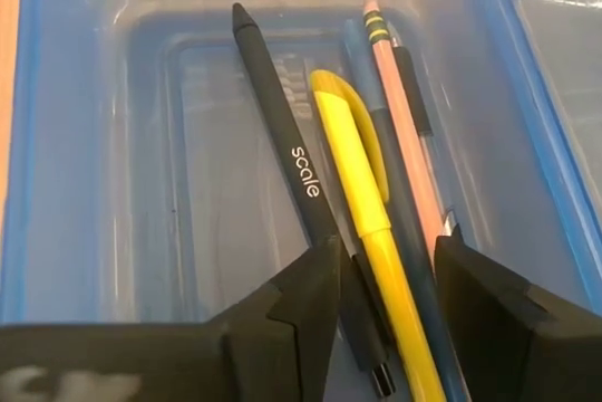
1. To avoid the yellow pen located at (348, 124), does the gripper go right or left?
right
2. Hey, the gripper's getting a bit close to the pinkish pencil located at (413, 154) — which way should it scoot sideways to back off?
left
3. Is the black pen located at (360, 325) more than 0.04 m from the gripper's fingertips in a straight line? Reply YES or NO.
NO
